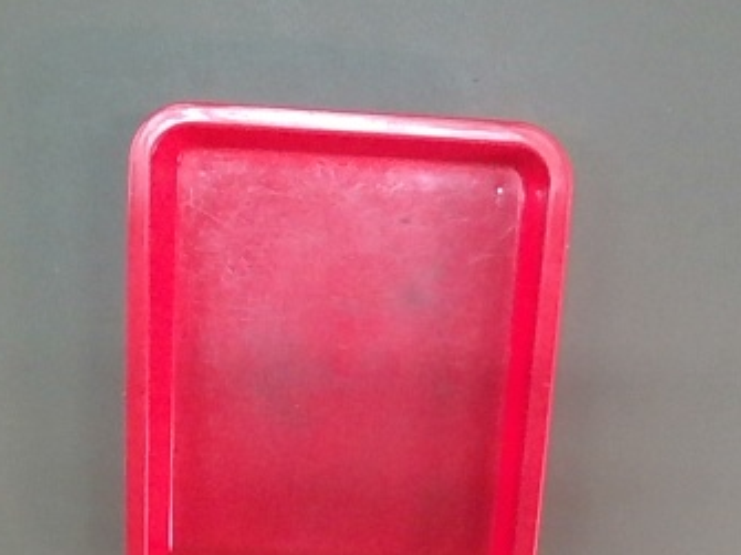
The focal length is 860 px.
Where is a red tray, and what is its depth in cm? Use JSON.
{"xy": [343, 281], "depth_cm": 54.9}
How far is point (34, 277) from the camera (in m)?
0.549
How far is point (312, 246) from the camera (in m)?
0.545
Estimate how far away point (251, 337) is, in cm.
55.5
